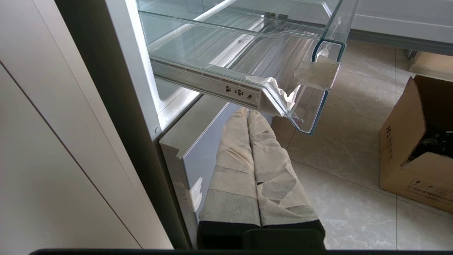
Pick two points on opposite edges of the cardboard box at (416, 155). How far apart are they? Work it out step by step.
Actual size: about 63.7 cm
Endpoints: (416, 75), (416, 200)
Size in the image = 200 - 75 = 125 px
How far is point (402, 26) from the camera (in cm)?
57.3
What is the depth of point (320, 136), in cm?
142.2
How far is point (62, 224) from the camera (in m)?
0.280
